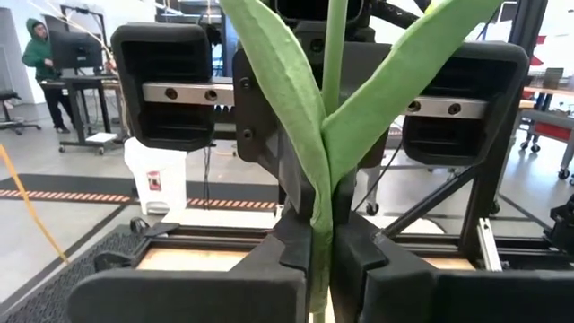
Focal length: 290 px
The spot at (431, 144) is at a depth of 0.16 metres.
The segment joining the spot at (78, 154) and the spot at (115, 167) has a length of 0.84 metres.
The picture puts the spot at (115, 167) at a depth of 3.58 metres.
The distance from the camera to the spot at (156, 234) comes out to 0.69 metres.
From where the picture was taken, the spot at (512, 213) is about 2.74 metres away.
